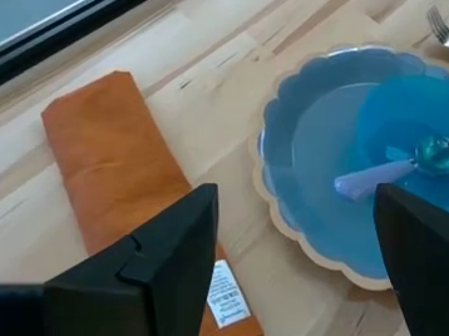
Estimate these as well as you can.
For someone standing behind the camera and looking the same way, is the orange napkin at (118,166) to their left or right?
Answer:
Left.
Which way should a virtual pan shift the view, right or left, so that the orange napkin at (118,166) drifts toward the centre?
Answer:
Left.
